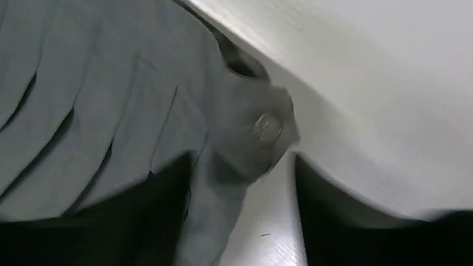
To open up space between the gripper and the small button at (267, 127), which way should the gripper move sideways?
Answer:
left
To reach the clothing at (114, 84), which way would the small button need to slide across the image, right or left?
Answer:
left
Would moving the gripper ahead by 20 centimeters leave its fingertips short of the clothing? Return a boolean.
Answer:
false
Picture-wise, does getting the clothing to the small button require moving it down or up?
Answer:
down
